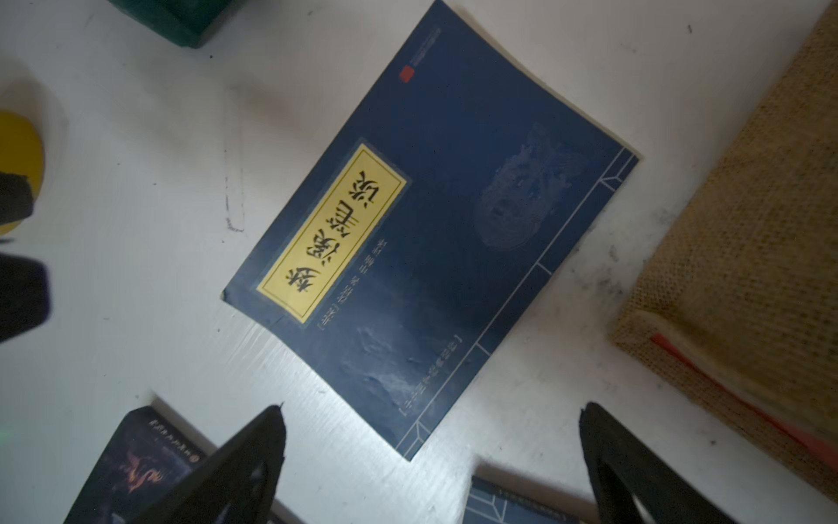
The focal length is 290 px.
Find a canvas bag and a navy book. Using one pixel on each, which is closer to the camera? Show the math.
Canvas bag: pixel (749, 236), depth ≈ 10.4 cm
Navy book: pixel (430, 218), depth ≈ 15.9 cm
Comparison: 10.4 < 15.9
Closer to the camera: canvas bag
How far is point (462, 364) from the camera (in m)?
0.155
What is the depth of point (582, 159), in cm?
14.7
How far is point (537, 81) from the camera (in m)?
0.167
